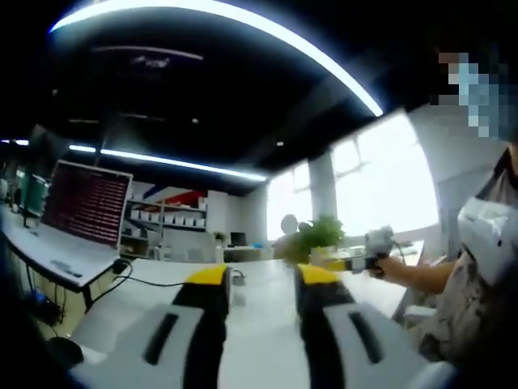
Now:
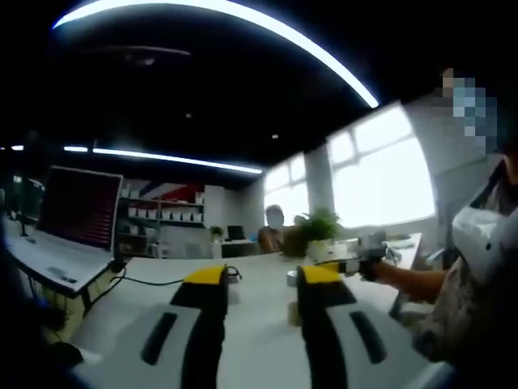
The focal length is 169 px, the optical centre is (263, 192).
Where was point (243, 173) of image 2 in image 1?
[247, 179]
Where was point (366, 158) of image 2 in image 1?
[369, 165]
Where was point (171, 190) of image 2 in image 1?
[175, 195]
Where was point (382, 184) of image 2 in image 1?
[385, 192]
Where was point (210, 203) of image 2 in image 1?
[213, 209]
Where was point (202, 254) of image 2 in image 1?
[204, 258]
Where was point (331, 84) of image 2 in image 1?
[336, 92]
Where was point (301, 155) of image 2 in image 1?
[305, 162]
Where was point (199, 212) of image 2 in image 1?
[202, 217]
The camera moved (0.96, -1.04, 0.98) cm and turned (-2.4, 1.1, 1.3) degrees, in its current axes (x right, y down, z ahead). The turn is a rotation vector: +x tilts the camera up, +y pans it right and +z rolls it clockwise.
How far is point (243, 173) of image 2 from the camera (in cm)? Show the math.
Match in image 1: (247, 179)
Lens distortion: small
Without the rotation = (247, 179) rotated by (2.4, -1.1, -1.3) degrees = (243, 172)
Parallax in y = 172 - 173 = -1 px, too small to triangulate
Estimated depth ≈ 564.0 cm
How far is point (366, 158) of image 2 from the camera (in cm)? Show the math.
Match in image 1: (369, 165)
Lens distortion: too large to triangulate
Estimated depth ≈ 237.6 cm
